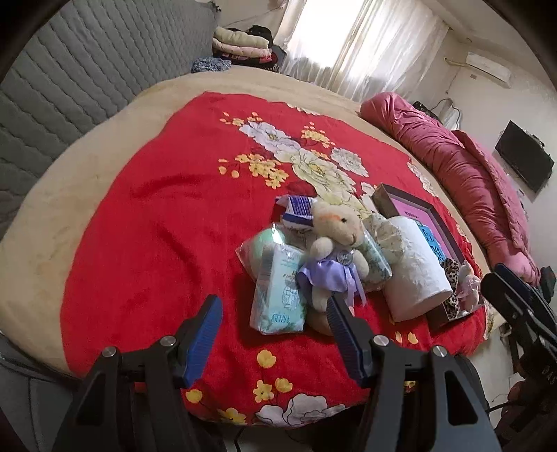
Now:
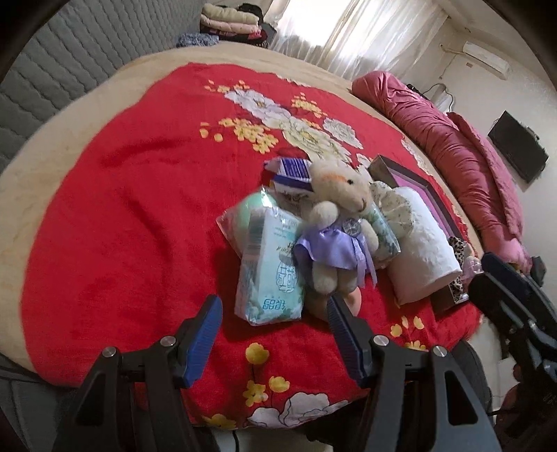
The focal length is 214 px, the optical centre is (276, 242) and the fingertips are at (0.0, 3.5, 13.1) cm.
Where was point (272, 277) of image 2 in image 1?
[279, 297]
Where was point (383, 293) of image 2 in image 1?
[377, 311]
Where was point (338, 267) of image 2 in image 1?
[332, 290]
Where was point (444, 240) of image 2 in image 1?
[435, 263]
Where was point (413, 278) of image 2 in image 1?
[403, 298]
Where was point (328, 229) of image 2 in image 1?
[324, 259]
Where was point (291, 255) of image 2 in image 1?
[294, 280]
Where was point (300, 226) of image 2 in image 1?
[302, 257]
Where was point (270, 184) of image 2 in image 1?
[280, 220]
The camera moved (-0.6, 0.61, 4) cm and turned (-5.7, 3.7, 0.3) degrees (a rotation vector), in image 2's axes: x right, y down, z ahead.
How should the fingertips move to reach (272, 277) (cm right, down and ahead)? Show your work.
Match in image 1: (279, 297)
Lens distortion: small
With the camera's turn undone = (279, 297) rotated by (5.7, -3.7, -0.3) degrees = (265, 275)
Disparity in x = 265 − 272 = -7 px, too small to triangulate
Depth by eye ≈ 13.2 cm
Right of the camera = (x − centre x) × depth / focal length = (272 − 276) × 13.2 / 214 = -0.2 cm
Down from the camera = (y − centre y) × depth / focal length = (277 − 242) × 13.2 / 214 = 2.2 cm
From the fingertips = (right, down, depth) − fingertips = (-0.2, 2.2, 13.2) − (0.0, 3.5, 13.1) = (-0.2, -1.3, 0.1) cm
If I closed now, would that point be between the fingertips? maybe
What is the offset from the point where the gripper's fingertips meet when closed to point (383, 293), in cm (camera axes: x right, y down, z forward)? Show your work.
Match in image 1: (377, 311)
Lens distortion: too large to triangulate
Depth by eye ≈ 21.1 cm
Right of the camera ≈ 11.9 cm
Down from the camera ≈ 5.6 cm
From the fingertips = (right, down, depth) − fingertips = (11.9, 5.6, 21.1) − (0.0, 3.5, 13.1) = (11.9, 2.1, 8.0) cm
If I closed now, would that point be between the fingertips? no
